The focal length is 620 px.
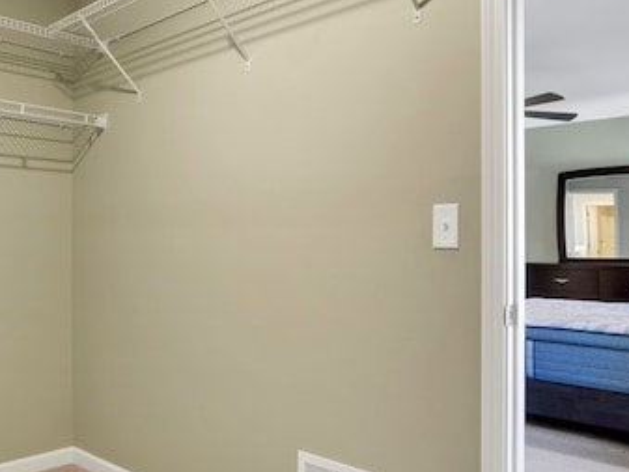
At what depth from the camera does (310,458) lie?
6.78ft

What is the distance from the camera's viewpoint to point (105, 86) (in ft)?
9.59

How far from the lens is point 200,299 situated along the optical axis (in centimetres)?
244

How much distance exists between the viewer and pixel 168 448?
256cm

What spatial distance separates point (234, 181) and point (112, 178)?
2.74 feet

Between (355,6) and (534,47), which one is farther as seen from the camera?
(534,47)

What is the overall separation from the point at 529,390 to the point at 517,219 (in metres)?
2.71

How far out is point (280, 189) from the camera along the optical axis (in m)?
2.18

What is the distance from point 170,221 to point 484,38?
4.77 ft

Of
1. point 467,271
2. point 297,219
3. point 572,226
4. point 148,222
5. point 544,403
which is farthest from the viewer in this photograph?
point 572,226

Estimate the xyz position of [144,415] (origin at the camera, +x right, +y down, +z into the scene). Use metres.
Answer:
(-0.76, 0.80, 2.68)

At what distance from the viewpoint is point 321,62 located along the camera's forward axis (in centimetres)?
206

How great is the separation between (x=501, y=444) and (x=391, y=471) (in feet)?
1.26

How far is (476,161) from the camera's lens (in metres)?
1.71

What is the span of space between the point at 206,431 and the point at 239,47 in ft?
4.90

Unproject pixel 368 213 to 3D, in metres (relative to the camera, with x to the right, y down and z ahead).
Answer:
(0.16, -0.07, 1.94)

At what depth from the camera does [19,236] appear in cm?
288

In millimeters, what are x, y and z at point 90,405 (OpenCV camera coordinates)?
(-1113, 843, 2962)

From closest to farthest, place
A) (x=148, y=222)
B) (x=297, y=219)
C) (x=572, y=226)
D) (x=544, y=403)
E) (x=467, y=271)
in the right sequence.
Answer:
(x=467, y=271) → (x=297, y=219) → (x=148, y=222) → (x=544, y=403) → (x=572, y=226)

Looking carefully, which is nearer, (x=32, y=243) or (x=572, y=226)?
(x=32, y=243)

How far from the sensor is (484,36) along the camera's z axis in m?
1.69

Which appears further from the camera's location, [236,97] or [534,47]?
[534,47]

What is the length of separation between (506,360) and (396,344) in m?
0.34
